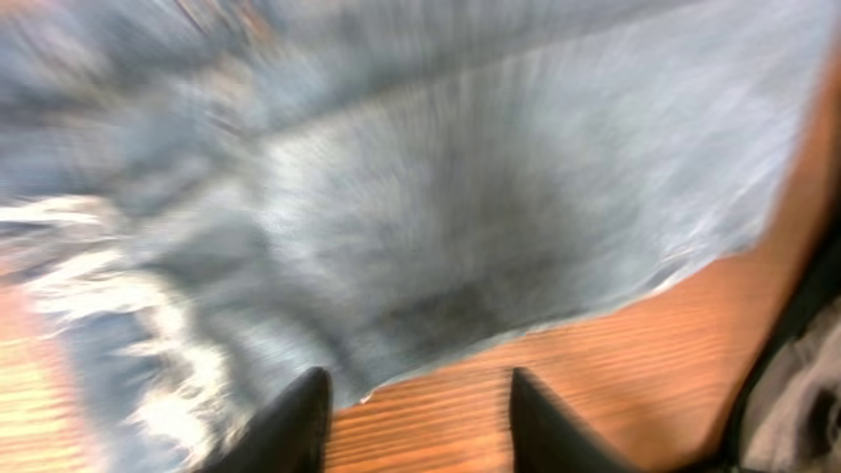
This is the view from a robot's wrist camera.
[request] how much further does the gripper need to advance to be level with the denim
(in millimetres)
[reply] Roughly 139 millimetres.
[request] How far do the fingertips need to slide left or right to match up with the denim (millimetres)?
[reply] 36 millimetres left.
